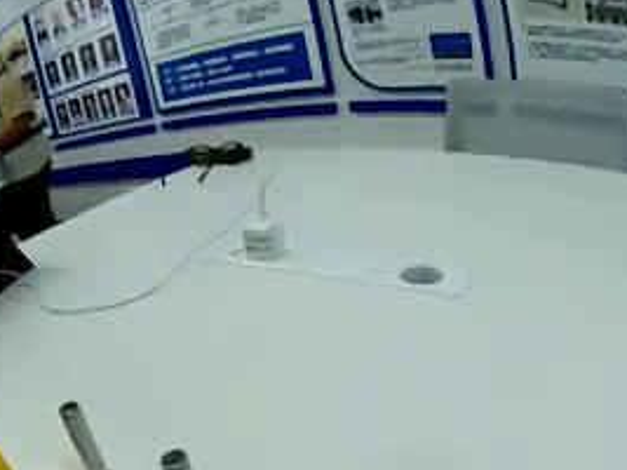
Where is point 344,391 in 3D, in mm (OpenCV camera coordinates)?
(21, 98, 304)

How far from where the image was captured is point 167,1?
2.54 metres

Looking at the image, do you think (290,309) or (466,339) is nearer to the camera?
(466,339)

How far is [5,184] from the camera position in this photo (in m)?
2.06

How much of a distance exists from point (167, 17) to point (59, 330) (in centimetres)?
261.4

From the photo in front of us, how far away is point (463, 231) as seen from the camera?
0.56 meters

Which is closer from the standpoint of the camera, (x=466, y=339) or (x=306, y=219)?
(x=466, y=339)

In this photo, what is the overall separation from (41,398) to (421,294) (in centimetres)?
32.4

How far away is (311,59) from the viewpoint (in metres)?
2.32

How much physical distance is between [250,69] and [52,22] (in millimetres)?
1740

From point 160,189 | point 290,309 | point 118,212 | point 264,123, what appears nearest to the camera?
point 290,309

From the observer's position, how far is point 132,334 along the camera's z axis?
0.40 m

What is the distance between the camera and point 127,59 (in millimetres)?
2860

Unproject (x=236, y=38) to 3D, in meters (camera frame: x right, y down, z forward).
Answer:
(-0.353, -1.050, 2.459)

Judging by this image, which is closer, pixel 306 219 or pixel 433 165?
pixel 306 219

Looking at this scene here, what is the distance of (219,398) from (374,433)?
0.352ft

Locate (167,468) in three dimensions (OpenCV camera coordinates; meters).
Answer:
(-0.057, 0.093, 0.175)

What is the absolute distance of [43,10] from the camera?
302.0cm

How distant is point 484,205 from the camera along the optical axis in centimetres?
64.3

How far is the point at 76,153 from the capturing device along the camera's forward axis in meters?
3.49

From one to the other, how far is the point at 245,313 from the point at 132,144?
3.05 metres

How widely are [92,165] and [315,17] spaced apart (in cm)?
214.8

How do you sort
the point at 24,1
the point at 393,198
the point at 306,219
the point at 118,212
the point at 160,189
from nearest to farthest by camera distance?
1. the point at 306,219
2. the point at 393,198
3. the point at 118,212
4. the point at 160,189
5. the point at 24,1
